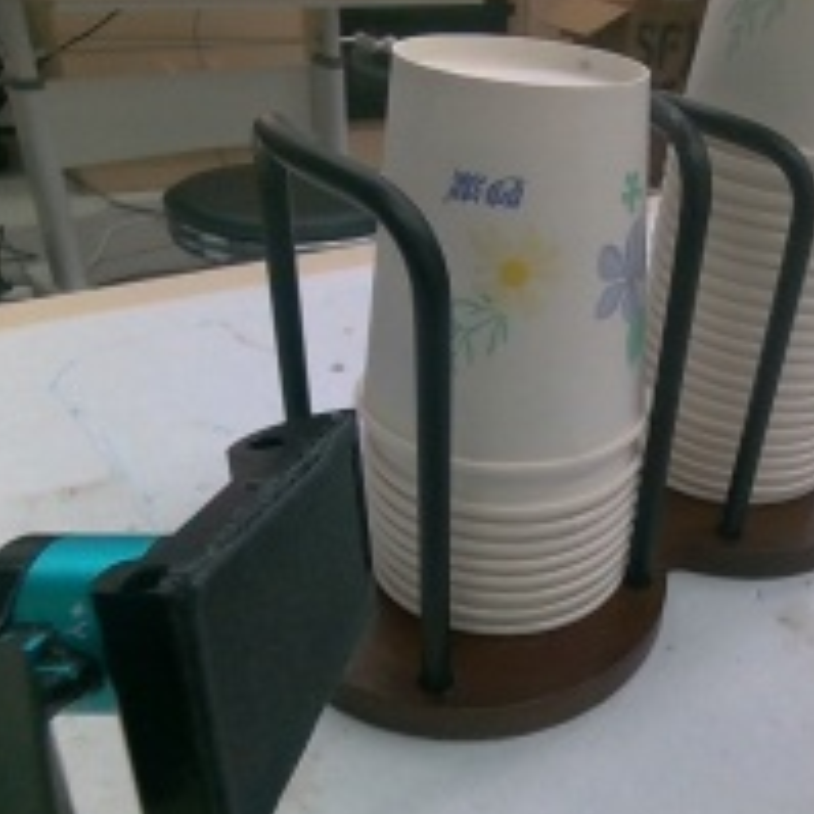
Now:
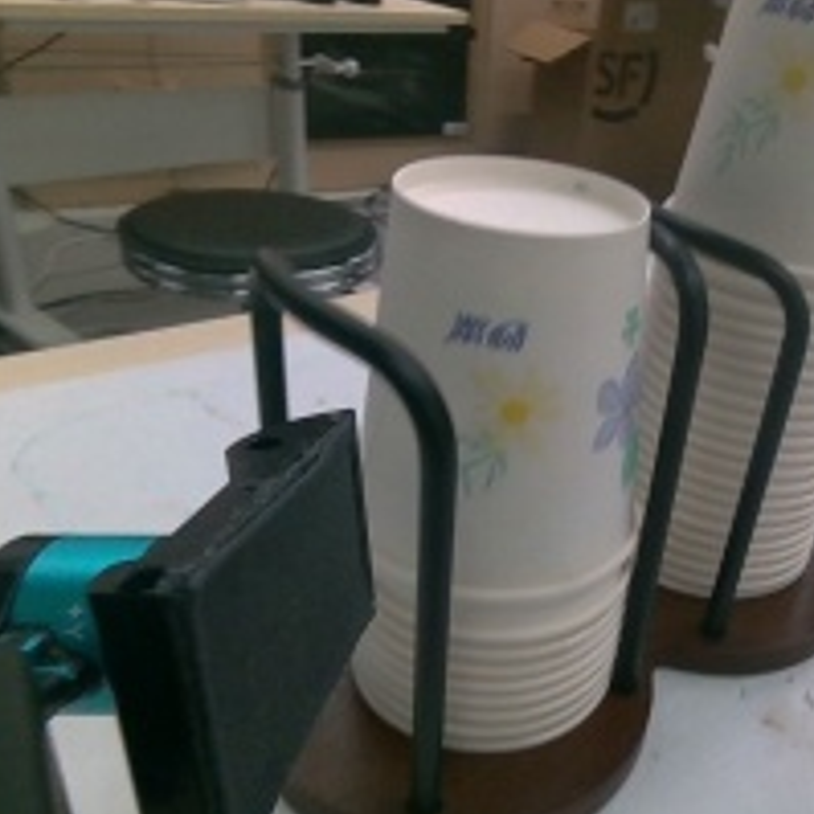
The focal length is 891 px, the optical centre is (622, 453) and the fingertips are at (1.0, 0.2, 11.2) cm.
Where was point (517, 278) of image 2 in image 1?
[514, 133]
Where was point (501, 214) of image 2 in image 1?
[497, 72]
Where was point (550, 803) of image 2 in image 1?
[560, 683]
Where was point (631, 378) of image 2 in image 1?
[634, 246]
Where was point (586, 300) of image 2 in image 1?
[585, 157]
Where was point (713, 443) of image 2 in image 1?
[722, 339]
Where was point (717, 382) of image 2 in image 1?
[723, 273]
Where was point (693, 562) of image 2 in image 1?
[704, 464]
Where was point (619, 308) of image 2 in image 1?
[619, 171]
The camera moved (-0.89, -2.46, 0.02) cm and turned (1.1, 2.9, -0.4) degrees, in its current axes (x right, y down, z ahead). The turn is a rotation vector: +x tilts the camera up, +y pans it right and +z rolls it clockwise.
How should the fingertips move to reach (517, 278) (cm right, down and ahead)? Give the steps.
Same point in image 1: (514, 133)
Lens distortion: small
With the camera's turn undone = (514, 133) rotated by (-1.1, -2.9, 0.4) degrees = (471, 149)
Parallax in y = 149 − 278 = -129 px
Pixels from centre = 149 − 453 = -304 px
Depth = (focal length × move down − pixels from centre × move ahead) / parallax = (891 × (-2.46) − (-304) × 0.02) / (-129) = (-2191.86 − (-6.08)) / (-129) = -2185.78 / (-129) = 16.9 cm
Right of the camera = (x − centre x) × depth / focal length = (517 − 622) × 16.9 / 891 = -2.0 cm
Down from the camera = (y − centre y) × depth / focal length = (278 − 453) × 16.9 / 891 = -3.3 cm
Offset = (right, down, depth) − fingertips = (-2.0, -3.3, 16.9) − (1.0, 0.2, 11.2) = (-3.0, -3.5, 5.7) cm
Is that point where the fingertips would close? no
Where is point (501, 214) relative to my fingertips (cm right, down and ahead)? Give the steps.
Same point in image 1: (497, 72)
Lens distortion: small
With the camera's turn undone = (497, 72) rotated by (-1.1, -2.9, 0.4) degrees = (454, 88)
Parallax in y = 88 − 214 = -126 px
Pixels from centre = 88 − 453 = -365 px
Depth = (focal length × move down − pixels from centre × move ahead) / parallax = (891 × (-2.46) − (-365) × 0.02) / (-126) = (-2191.86 − (-7.3)) / (-126) = -2184.56 / (-126) = 17.3 cm
Right of the camera = (x − centre x) × depth / focal length = (501 − 622) × 17.3 / 891 = -2.3 cm
Down from the camera = (y − centre y) × depth / focal length = (214 − 453) × 17.3 / 891 = -4.6 cm
Offset = (right, down, depth) − fingertips = (-2.3, -4.6, 17.3) − (1.0, 0.2, 11.2) = (-3.3, -4.8, 6.1) cm
Is that point where the fingertips would close? no
